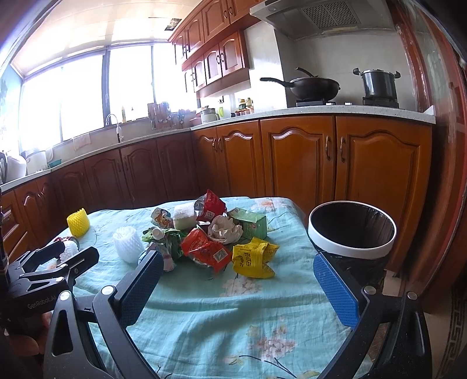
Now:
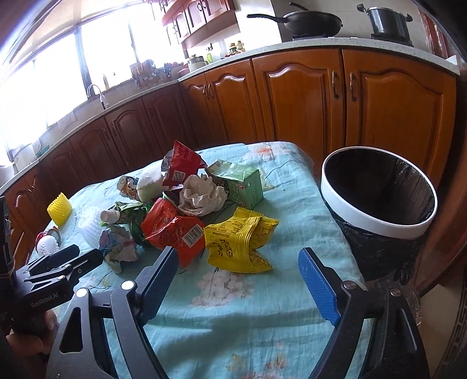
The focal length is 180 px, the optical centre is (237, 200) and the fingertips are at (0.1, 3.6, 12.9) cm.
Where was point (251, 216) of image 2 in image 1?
[262, 242]
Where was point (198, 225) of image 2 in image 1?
[223, 249]
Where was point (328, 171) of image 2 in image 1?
[313, 219]
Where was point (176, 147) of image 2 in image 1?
[208, 194]
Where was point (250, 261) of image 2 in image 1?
[262, 268]
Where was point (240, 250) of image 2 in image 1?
[256, 260]
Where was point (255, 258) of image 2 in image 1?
[265, 266]
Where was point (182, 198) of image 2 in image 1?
[210, 231]
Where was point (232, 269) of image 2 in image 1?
[249, 275]
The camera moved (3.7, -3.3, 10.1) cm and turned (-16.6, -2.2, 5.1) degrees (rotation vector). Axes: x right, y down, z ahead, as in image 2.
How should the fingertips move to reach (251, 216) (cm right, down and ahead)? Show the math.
Same point in image 1: (262, 242)
Lens distortion: small
With the camera's turn undone = (262, 242) rotated by (16.6, 2.2, -5.1) degrees = (270, 187)
Parallax in y = 187 − 216 = -29 px
Pixels from centre = 187 − 200 = -13 px
Depth = (focal length × move down − pixels from centre × move ahead) ÷ parallax = (180 × (-3.3) − (-13) × 10.1) ÷ (-29) = (-594 − (-131.3)) ÷ (-29) = -462.7 ÷ (-29) = 16.0 cm
Right of the camera = (x − centre x) × depth ÷ focal length = (251 − 237) × 16.0 ÷ 180 = 1.2 cm
Down from the camera = (y − centre y) × depth ÷ focal length = (216 − 200) × 16.0 ÷ 180 = 1.4 cm
From the fingertips = (right, down, depth) − fingertips = (1.2, 1.4, 16.0) − (0.1, 3.6, 12.9) = (1.1, -2.2, 3.1) cm
Between the fingers? no
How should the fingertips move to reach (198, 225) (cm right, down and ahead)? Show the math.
Same point in image 1: (223, 249)
Lens distortion: small
With the camera's turn undone = (223, 249) rotated by (16.6, 2.2, -5.1) degrees = (232, 196)
Parallax in x = 232 − 198 = 34 px
Pixels from centre = 232 − 237 = -5 px
Depth = (focal length × move right − pixels from centre × move ahead) ÷ parallax = (180 × 3.7 − (-5) × 10.1) ÷ 34 = (666 − (-50.5)) ÷ 34 = 716.5 ÷ 34 = 21.1 cm
Right of the camera = (x − centre x) × depth ÷ focal length = (198 − 237) × 21.1 ÷ 180 = -4.6 cm
Down from the camera = (y − centre y) × depth ÷ focal length = (225 − 200) × 21.1 ÷ 180 = 2.9 cm
From the fingertips = (right, down, depth) − fingertips = (-4.6, 2.9, 21.1) − (0.1, 3.6, 12.9) = (-4.7, -0.7, 8.2) cm
Between the fingers? no
